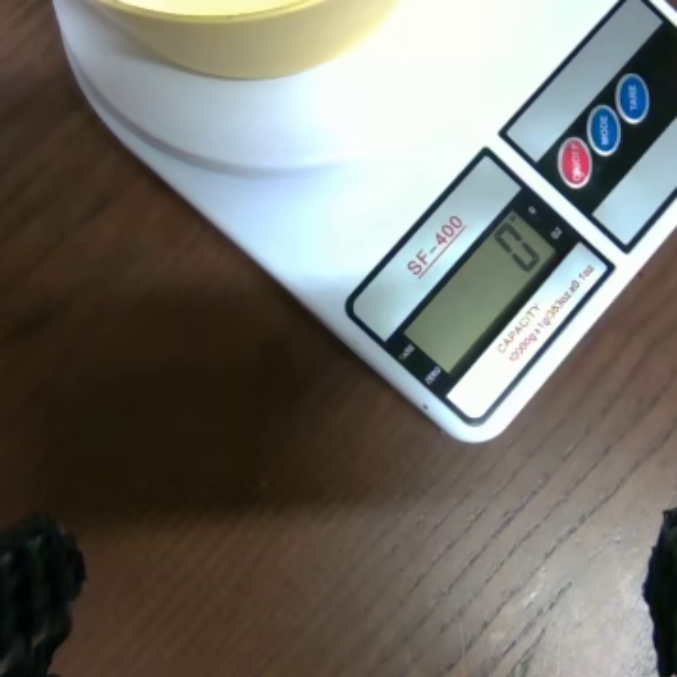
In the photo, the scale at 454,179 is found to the right of the gripper.
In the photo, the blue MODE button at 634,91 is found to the right of the gripper.
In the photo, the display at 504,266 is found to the right of the gripper.
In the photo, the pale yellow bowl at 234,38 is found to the left of the gripper.
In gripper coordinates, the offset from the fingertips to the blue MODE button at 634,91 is 85 mm right, 57 mm up and 138 mm forward.
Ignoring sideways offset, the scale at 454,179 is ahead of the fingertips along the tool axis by 119 mm.
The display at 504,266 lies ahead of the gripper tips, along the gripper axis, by 107 mm.
